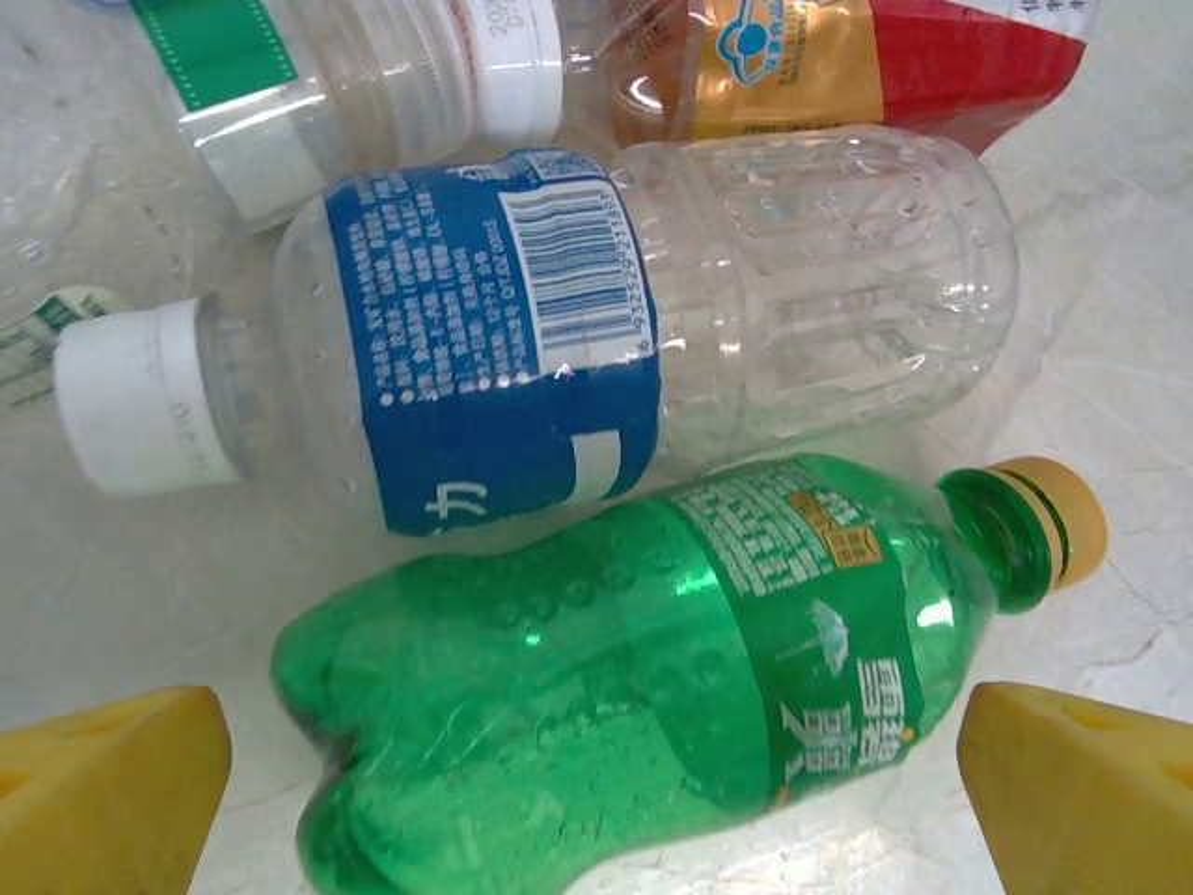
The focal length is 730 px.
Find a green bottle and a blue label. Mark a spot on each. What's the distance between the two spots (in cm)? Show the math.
Green bottle: pixel (634, 692), depth ≈ 10.9 cm
Blue label: pixel (616, 336), depth ≈ 10.9 cm
Gap across the image ≈ 5.3 cm
Depth gap = 10.9 − 10.9 = 0.0 cm
Total distance = √(gap across the image² + depth gap²) = √(5.3² + 0.0²) = 5.3 cm
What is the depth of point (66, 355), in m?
0.11
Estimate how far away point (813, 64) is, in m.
0.14
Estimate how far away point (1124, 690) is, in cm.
19.6
